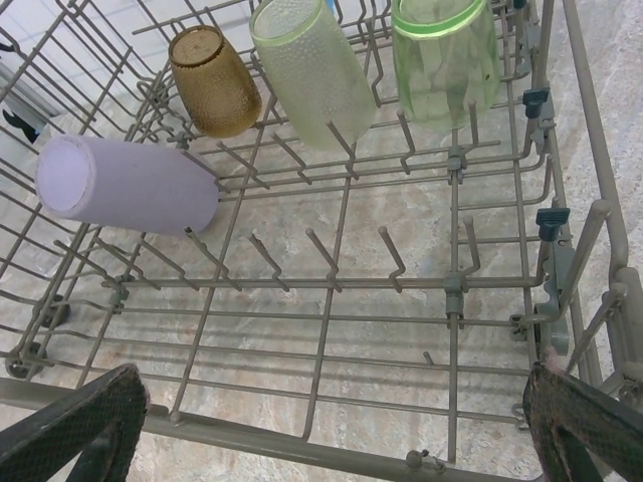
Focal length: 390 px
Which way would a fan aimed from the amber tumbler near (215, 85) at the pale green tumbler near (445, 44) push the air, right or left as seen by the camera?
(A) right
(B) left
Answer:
(A)
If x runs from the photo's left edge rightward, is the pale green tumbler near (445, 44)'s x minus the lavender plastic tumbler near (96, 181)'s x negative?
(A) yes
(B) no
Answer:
(B)
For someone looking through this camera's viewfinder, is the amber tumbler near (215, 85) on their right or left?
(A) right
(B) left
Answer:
(B)
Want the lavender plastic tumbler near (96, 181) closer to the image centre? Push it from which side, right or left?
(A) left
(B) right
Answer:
(A)
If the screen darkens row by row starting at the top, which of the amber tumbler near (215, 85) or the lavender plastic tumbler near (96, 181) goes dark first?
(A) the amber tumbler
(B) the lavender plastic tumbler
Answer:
(A)
